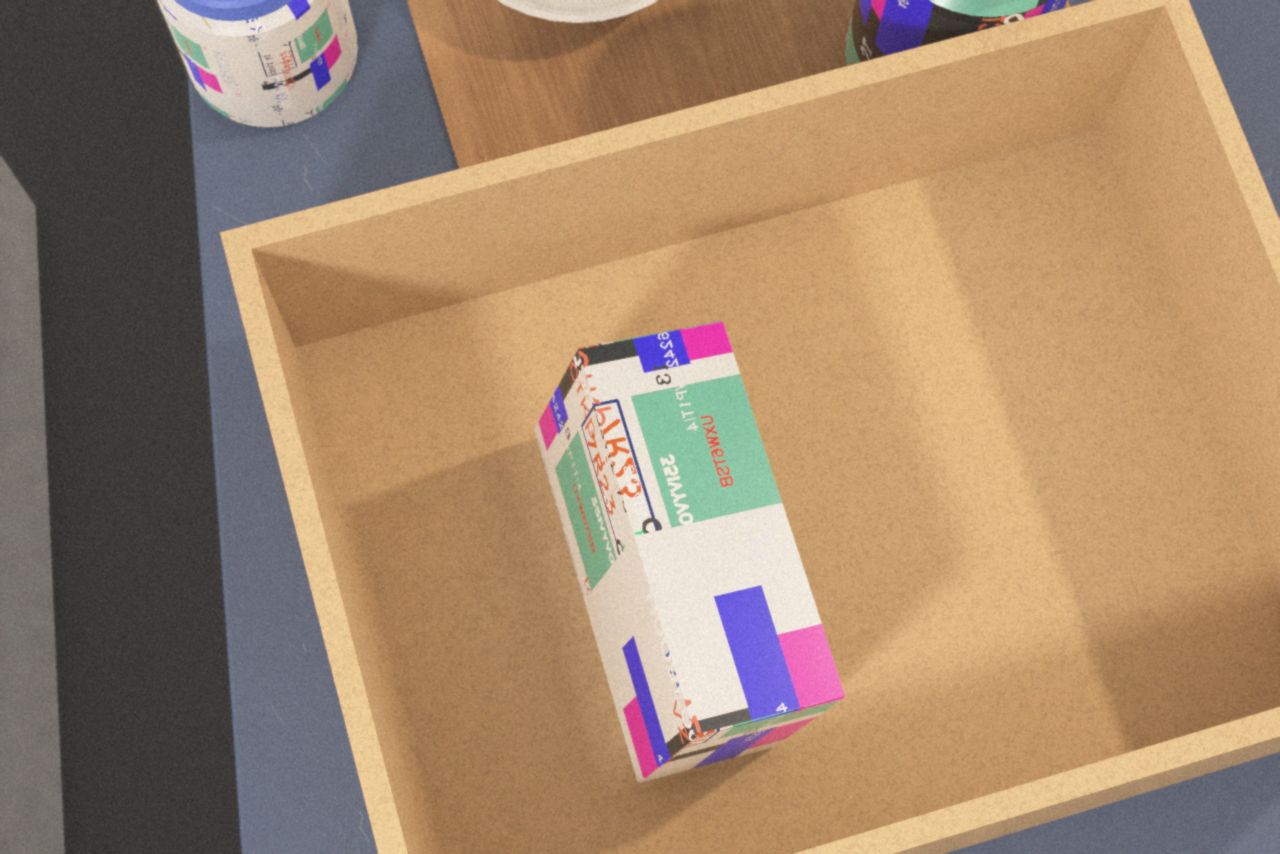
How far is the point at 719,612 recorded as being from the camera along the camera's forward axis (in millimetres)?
783

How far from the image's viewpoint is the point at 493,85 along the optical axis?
95.4 cm

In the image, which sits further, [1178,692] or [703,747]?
[1178,692]

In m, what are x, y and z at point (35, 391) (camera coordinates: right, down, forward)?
(-0.467, -0.027, 1.596)

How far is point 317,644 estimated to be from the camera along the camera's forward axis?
879 millimetres

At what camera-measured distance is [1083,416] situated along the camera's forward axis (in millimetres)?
910

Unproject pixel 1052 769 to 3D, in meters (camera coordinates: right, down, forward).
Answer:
(0.173, 0.143, 0.864)

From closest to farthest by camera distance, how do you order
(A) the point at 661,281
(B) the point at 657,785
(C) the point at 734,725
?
(C) the point at 734,725 → (B) the point at 657,785 → (A) the point at 661,281

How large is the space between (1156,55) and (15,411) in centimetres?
96.1

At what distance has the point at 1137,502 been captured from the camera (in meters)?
0.898

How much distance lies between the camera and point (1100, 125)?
3.103 feet

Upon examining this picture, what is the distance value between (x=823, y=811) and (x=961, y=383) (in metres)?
0.199

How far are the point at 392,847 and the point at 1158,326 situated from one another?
418mm

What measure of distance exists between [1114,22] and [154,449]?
38.44 inches

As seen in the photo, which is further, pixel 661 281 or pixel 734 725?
pixel 661 281

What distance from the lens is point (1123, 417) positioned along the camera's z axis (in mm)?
910

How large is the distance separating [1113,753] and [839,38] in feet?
1.145

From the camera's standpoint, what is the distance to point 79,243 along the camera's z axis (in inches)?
65.34

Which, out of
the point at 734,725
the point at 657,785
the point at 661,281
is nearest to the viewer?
the point at 734,725

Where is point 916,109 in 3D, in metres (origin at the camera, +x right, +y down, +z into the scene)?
(0.116, -0.133, 0.865)

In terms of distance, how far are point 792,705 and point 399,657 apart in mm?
187

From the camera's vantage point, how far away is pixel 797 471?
2.955 ft
